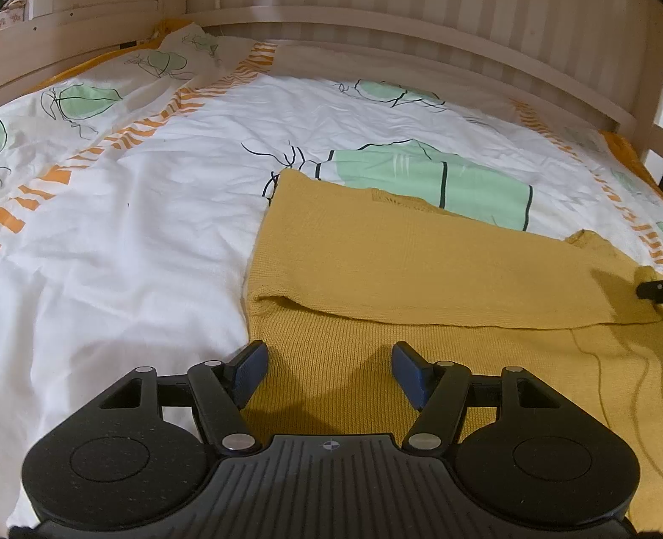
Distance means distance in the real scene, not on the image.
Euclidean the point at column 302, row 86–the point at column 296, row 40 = 51 cm.
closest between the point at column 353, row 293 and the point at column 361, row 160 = The point at column 353, row 293.
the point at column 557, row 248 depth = 23 cm.
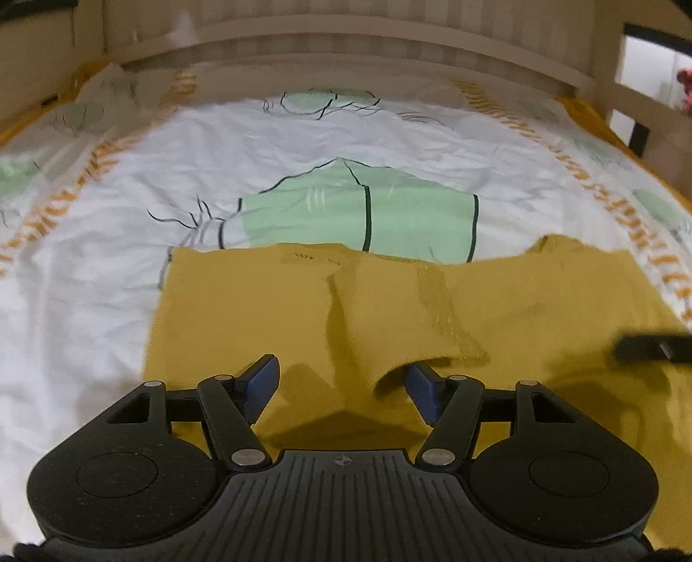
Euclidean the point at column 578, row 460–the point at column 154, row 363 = 18 cm.
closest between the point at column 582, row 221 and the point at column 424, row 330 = The point at column 424, row 330.
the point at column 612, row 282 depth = 21 cm.
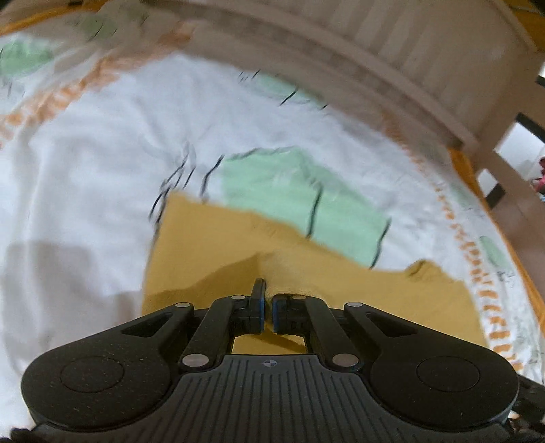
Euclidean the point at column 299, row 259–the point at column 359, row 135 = 47 cm.
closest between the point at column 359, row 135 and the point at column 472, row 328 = The point at column 472, row 328.
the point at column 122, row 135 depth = 25 cm.
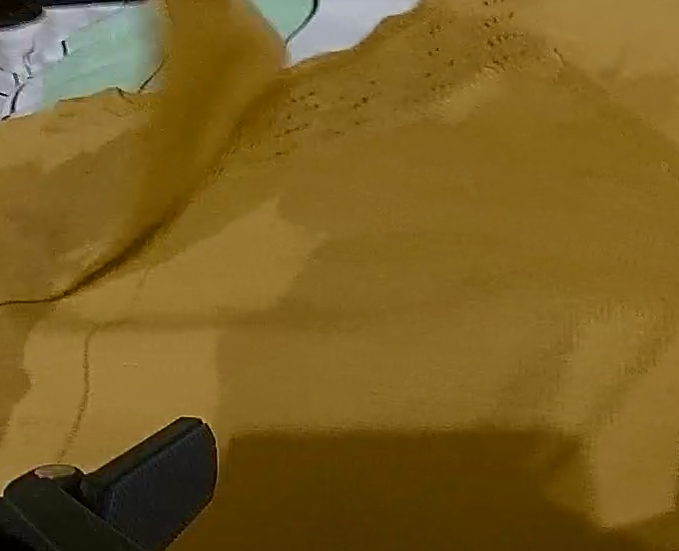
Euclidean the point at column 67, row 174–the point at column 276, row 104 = 11 cm.
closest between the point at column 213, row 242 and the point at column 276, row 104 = The point at column 213, row 242.
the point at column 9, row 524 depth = 8 cm.
